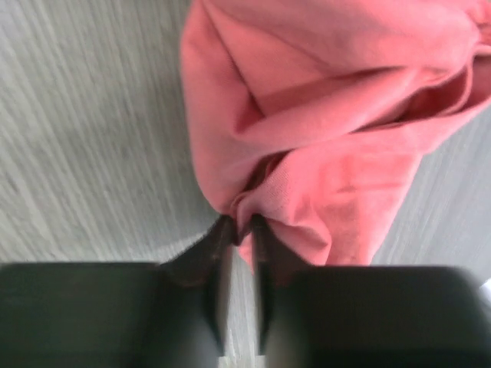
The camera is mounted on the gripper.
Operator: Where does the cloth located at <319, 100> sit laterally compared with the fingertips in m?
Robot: Right 0.029 meters.
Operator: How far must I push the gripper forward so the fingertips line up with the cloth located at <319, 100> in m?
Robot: 0.011 meters.
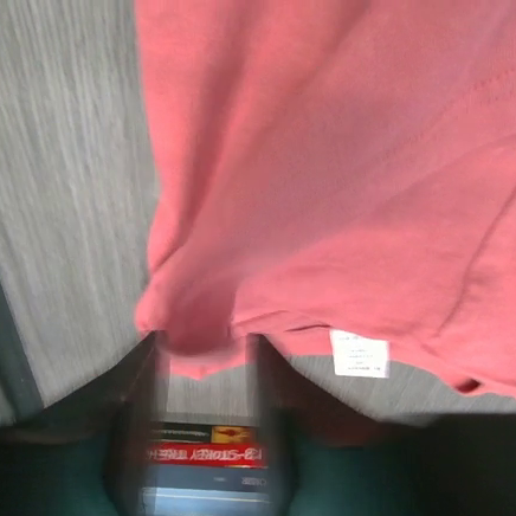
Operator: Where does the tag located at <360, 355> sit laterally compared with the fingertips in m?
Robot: Right 0.078 meters.
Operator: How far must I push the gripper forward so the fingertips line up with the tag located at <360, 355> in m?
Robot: 0.042 meters.
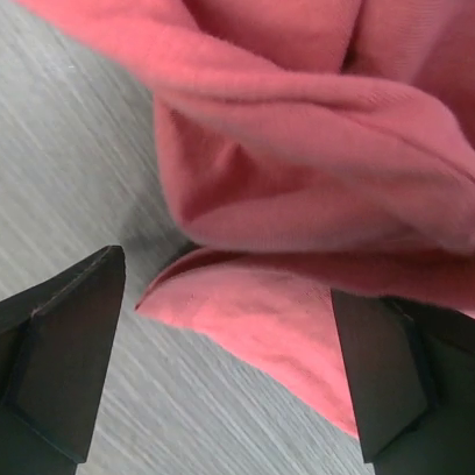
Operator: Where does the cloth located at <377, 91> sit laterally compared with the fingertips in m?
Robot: Right 0.028 meters.
